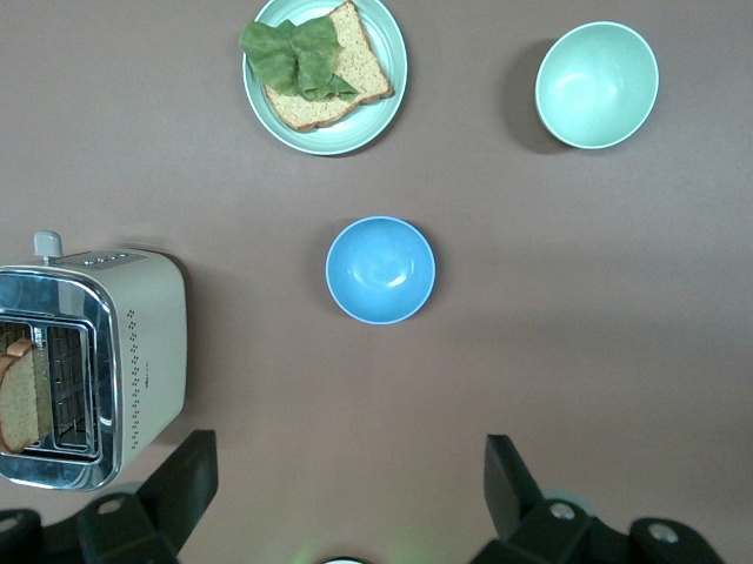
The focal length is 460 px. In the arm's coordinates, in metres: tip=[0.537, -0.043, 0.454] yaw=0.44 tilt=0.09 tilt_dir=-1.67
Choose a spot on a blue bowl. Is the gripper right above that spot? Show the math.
Blue bowl: pixel (380, 269)
Spot straight below the gripper: (387, 278)
Gap right in the picture ≈ -0.009 m
Gap up in the picture ≈ 0.012 m
Picture right, in the arm's axes = (cos(yaw), sin(yaw)) = (cos(0.44), sin(0.44)) = (0.905, 0.426)
Picture up, in the arm's axes = (-sin(yaw), cos(yaw)) = (-0.426, 0.905)
Move = gap right × picture right + gap up × picture up = -0.009 × (0.905, 0.426) + 0.012 × (-0.426, 0.905) = (-0.013, 0.007) m
Target = tip + move = (0.537, -0.043) + (-0.013, 0.007) = (0.524, -0.036) m
Length of the move = √((-0.013)² + 0.007²) = 0.015 m
Lined up (within 0.02 m)? 0.015 < 0.02, so yes
